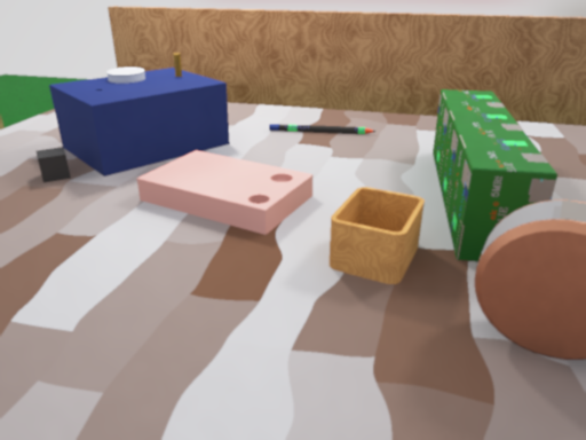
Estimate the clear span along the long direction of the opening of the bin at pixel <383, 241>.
6.0 centimetres
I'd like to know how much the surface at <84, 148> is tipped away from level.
90 deg
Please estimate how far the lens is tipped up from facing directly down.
63 deg
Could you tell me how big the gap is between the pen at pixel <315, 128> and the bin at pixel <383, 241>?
25.6 centimetres
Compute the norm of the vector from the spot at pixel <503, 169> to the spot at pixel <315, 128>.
33.7 centimetres
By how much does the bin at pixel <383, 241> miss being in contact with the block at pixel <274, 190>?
6.1 centimetres
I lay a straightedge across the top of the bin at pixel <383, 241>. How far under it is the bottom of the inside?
3.6 centimetres
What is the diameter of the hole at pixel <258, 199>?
1.8 centimetres
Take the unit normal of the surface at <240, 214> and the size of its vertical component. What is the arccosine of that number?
90 deg
